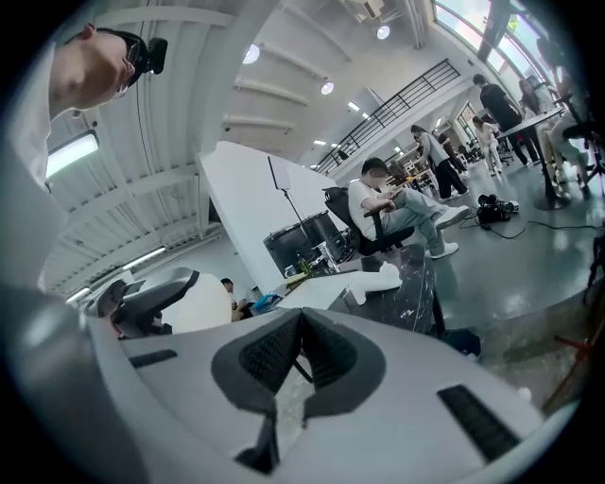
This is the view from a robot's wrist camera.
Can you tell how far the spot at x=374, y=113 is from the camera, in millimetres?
4283
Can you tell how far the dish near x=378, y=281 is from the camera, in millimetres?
396
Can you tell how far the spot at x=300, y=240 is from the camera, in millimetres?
2061
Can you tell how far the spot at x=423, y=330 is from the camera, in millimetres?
248
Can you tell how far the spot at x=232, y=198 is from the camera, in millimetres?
1600
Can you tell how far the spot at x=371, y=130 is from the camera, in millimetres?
4639
